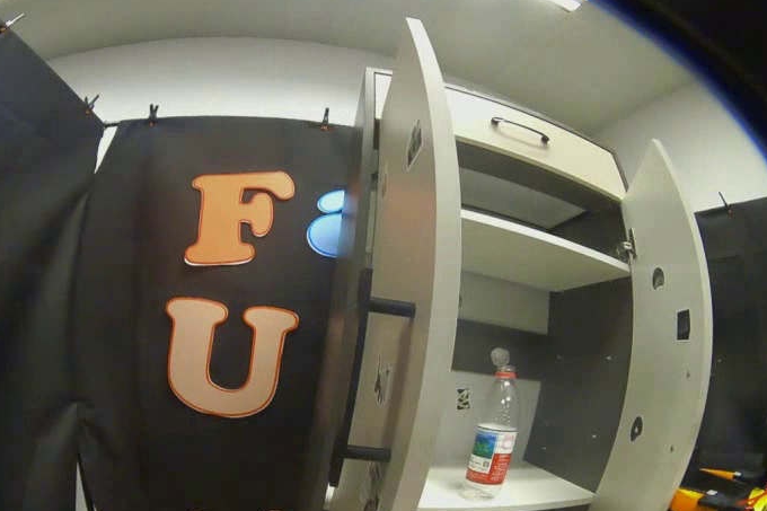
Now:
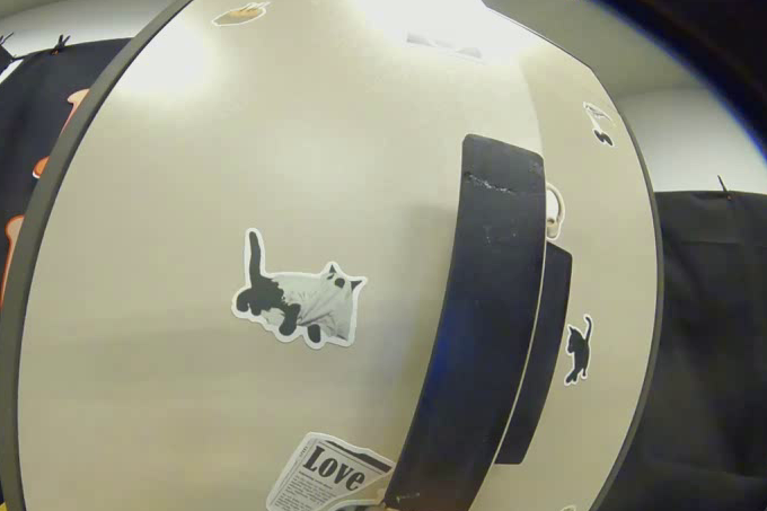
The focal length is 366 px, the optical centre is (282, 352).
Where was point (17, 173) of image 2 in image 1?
[160, 250]
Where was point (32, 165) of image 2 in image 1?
[180, 248]
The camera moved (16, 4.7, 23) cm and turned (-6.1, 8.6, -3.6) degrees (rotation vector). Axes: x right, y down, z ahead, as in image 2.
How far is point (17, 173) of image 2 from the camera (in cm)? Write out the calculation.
Match in image 1: (160, 250)
Lens distortion: too large to triangulate
Depth by eye: about 51.2 cm
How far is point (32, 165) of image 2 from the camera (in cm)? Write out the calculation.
Match in image 1: (180, 248)
Lens distortion: too large to triangulate
Depth by eye: about 51.6 cm
